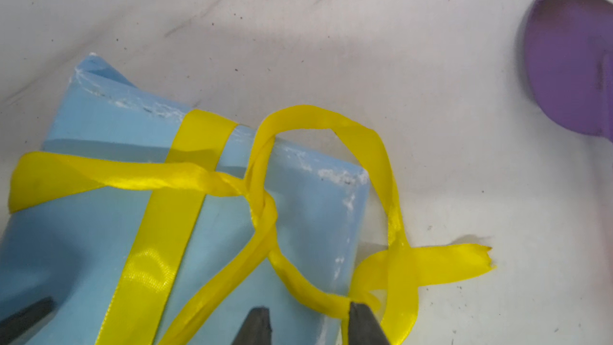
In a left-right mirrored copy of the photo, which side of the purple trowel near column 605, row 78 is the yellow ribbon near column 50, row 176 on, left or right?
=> Right
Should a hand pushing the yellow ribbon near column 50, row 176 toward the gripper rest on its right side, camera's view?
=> No
